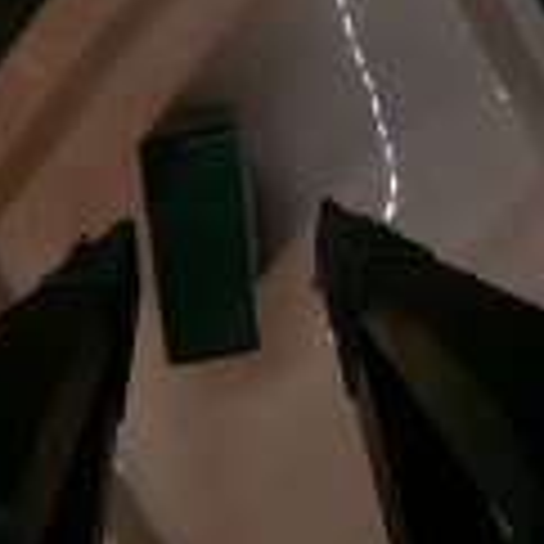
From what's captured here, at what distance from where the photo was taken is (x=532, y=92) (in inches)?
7.46

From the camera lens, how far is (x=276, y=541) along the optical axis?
215 mm

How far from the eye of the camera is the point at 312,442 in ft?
0.687

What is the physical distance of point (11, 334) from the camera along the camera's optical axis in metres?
0.095

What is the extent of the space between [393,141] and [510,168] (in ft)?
0.105

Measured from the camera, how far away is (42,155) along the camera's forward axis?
0.184m

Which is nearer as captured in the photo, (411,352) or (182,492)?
(411,352)

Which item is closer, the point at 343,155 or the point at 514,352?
the point at 514,352

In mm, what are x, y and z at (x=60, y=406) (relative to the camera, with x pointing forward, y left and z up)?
(86, 26, -12)

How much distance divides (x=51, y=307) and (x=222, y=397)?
0.346 feet

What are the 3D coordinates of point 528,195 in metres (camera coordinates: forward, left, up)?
(0.198, -0.069, 0.016)

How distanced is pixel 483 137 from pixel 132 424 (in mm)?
114

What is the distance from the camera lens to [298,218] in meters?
0.194

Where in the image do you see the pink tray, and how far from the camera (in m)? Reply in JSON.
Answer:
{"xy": [442, 137], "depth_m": 0.192}

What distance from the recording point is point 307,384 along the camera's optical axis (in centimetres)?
20.6

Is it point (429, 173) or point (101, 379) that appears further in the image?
point (429, 173)

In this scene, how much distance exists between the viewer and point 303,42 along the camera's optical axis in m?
0.184

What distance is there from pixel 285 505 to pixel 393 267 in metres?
0.112
